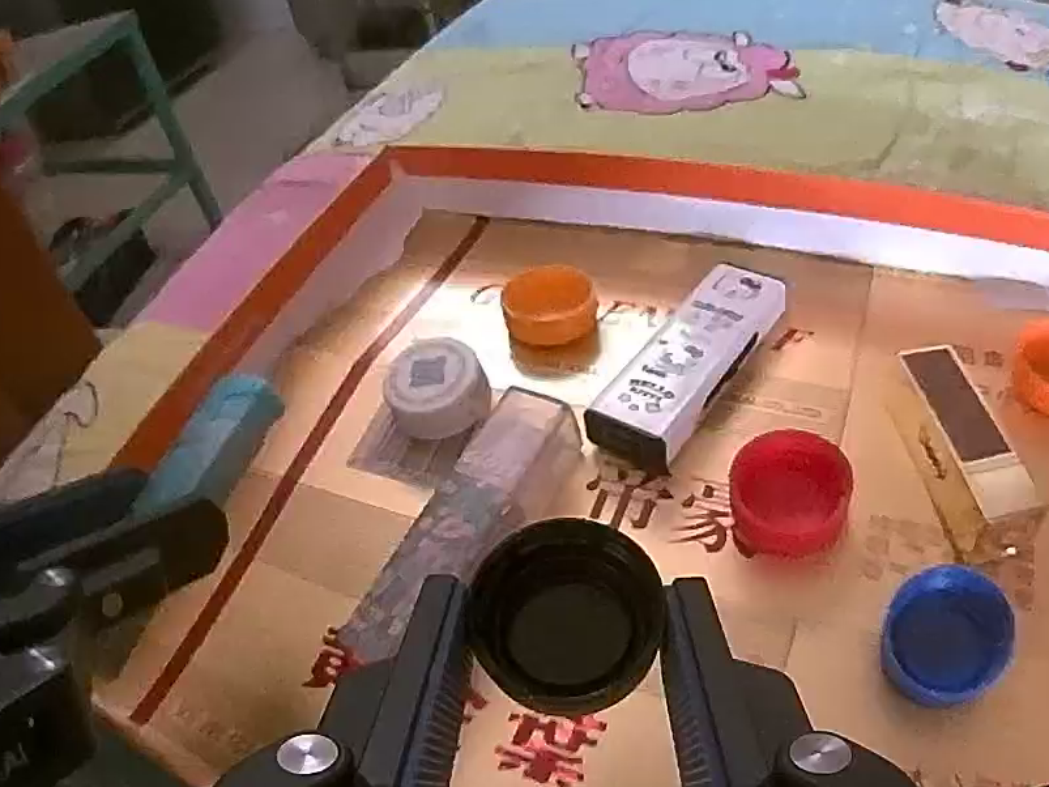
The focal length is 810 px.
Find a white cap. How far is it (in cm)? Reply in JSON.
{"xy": [438, 385], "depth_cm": 22.7}
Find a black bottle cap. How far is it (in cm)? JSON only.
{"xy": [563, 626], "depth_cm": 11.8}
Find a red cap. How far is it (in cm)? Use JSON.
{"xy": [790, 490], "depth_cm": 19.3}
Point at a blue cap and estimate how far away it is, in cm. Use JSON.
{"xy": [946, 632], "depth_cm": 16.0}
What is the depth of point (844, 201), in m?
0.25
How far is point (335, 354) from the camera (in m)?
0.26
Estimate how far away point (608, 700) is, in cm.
11.5
